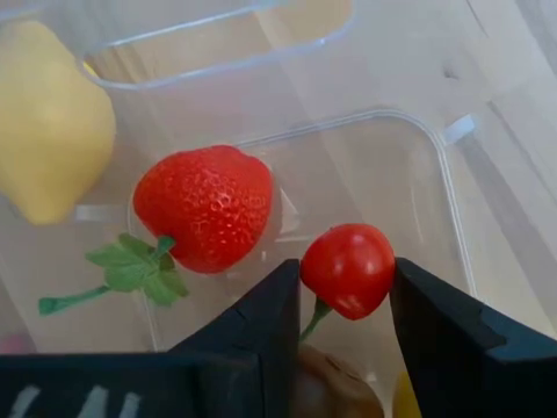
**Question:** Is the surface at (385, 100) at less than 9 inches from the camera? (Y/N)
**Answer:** Y.

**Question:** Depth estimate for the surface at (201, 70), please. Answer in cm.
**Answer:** Its depth is about 14.5 centimetres.

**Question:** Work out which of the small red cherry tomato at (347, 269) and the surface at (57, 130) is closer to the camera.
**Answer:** The small red cherry tomato at (347, 269) is closest.

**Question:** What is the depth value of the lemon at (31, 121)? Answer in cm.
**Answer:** Around 11.4 centimetres.

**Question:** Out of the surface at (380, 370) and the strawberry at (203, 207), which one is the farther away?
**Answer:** That would be the surface at (380, 370).

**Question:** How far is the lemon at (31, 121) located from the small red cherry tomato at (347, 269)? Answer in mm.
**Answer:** Roughly 99 millimetres in a straight line.

